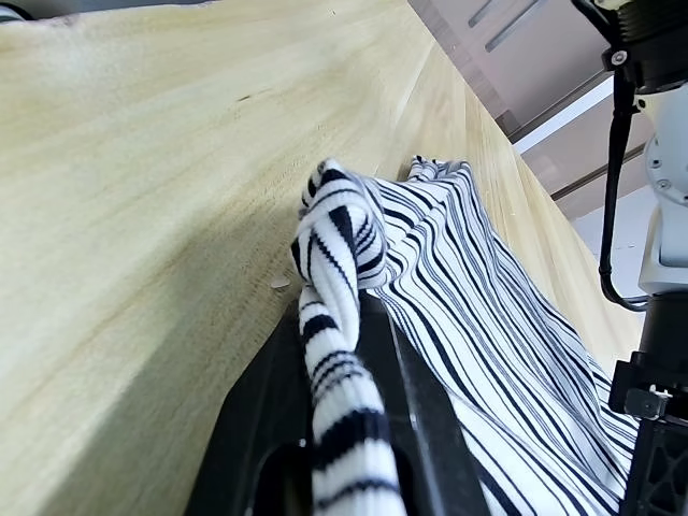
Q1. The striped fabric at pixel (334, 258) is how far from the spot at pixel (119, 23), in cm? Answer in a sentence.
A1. The Euclidean distance from the spot at pixel (119, 23) to the striped fabric at pixel (334, 258) measures 13.4 centimeters.

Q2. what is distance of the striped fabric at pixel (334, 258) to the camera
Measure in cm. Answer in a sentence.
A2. Seen from the camera, the striped fabric at pixel (334, 258) lies at a depth of 6.6 centimeters.

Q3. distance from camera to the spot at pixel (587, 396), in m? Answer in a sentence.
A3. From the lens, the spot at pixel (587, 396) is about 0.227 meters away.

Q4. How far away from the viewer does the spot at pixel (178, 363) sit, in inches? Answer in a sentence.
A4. In camera coordinates, the spot at pixel (178, 363) has a depth of 3.2 inches.

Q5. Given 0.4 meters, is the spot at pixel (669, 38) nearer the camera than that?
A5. yep

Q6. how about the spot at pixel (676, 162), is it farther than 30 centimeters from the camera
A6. nope

